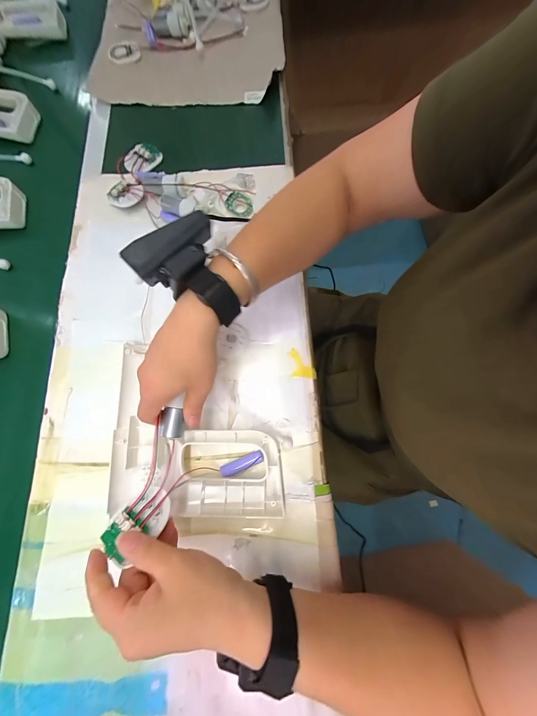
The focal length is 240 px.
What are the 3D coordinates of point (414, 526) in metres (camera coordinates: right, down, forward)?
(0.495, 0.571, 0.819)

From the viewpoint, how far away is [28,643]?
247 mm

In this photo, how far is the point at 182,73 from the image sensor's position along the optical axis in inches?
20.41

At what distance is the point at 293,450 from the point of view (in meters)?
0.288

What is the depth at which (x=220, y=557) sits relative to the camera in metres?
0.261

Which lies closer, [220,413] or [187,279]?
[187,279]

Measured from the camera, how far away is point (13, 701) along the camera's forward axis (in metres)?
0.236

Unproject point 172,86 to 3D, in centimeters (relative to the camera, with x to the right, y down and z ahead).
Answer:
(-22.3, -63.3, 56.2)

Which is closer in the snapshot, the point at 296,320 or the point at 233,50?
the point at 296,320

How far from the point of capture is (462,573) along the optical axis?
0.673 metres

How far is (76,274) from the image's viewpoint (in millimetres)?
342

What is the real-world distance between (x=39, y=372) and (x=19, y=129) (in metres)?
0.477

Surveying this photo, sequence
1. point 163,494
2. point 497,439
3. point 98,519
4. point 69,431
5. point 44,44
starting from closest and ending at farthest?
point 497,439
point 163,494
point 98,519
point 69,431
point 44,44

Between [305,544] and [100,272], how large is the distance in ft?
1.416

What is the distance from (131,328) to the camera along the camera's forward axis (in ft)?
1.069

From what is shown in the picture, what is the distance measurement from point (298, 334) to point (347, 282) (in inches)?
11.24

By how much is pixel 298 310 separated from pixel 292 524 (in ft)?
0.849

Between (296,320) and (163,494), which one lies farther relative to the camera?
(296,320)

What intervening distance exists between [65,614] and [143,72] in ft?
2.969

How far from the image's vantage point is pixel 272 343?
32.1 cm

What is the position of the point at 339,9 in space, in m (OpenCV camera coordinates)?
(0.183, -0.904, 0.626)

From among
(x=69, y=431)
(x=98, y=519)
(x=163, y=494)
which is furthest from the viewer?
(x=69, y=431)

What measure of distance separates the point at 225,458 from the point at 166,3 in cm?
80.1
